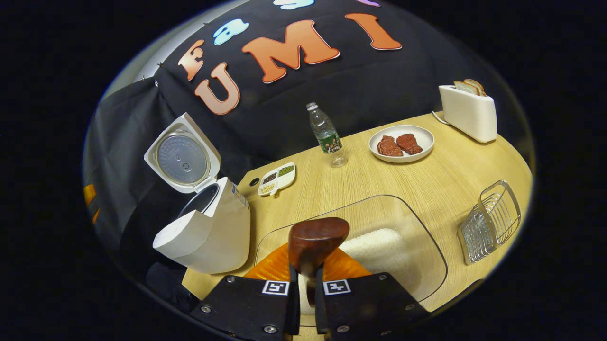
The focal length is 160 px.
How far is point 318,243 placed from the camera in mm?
72

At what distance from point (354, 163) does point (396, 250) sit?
1.042 ft

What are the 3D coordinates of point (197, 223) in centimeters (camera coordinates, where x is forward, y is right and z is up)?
(19.1, -18.1, -9.6)

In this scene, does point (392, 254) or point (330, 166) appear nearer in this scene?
point (392, 254)

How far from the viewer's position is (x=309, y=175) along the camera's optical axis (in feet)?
1.668

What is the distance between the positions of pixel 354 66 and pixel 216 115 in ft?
2.648

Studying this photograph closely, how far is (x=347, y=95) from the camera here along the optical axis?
21.31 inches

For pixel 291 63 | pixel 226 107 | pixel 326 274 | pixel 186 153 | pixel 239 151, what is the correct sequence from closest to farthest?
1. pixel 326 274
2. pixel 186 153
3. pixel 291 63
4. pixel 226 107
5. pixel 239 151

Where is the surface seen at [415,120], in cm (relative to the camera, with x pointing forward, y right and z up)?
(46.3, 45.0, 24.6)

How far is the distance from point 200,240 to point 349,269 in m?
0.240

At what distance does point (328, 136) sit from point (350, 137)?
0.253 m

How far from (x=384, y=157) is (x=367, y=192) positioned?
0.409ft

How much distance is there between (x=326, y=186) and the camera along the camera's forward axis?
41.7cm

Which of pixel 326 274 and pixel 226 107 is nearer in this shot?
pixel 326 274

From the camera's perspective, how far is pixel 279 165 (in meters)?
0.725

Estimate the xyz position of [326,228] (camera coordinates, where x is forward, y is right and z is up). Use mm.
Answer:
(78, 11, -34)

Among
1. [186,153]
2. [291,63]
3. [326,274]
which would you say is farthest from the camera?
[291,63]

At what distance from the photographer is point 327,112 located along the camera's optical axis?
24.29 inches

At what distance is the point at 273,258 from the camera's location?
0.335 ft

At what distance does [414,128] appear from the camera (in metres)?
0.377

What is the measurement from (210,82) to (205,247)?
35.24 inches

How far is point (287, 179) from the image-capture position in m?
0.527

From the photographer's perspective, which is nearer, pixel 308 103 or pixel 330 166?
pixel 330 166
